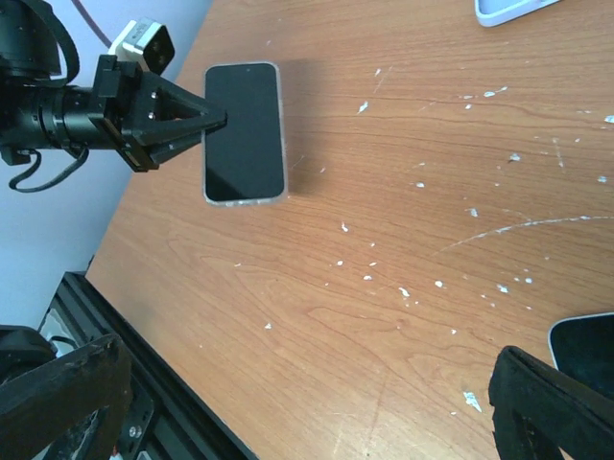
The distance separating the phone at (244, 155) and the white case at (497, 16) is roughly 0.23 m.
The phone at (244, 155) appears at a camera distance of 0.34 m.
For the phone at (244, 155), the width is 0.07 m.
